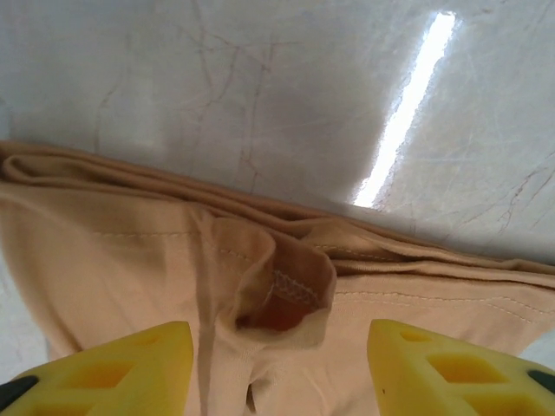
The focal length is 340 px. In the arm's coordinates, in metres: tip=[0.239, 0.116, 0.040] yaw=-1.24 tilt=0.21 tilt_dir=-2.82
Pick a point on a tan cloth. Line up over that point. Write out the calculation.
Tan cloth: pixel (120, 249)
Going straight down, the gripper lands at: (278, 337)
Gap right in the image ≈ -0.050 m
Gap up in the image ≈ 0.009 m
Image right, in the arm's axes = (cos(yaw), sin(yaw)) = (cos(-1.24), sin(-1.24)) = (0.325, -0.946)
Image up, in the arm's axes = (-sin(yaw), cos(yaw)) = (0.946, 0.325)
Move = gap right × image right + gap up × image up = -0.050 × (0.325, -0.946) + 0.009 × (0.946, 0.325) = (-0.008, 0.050) m
Goal = tip + move = (0.239, 0.116) + (-0.008, 0.050) = (0.231, 0.166) m
Distance to move = √((-0.008)² + 0.050²) = 0.051 m
Already lined up (within 0.02 m)? 0.051 ≥ 0.02, so no
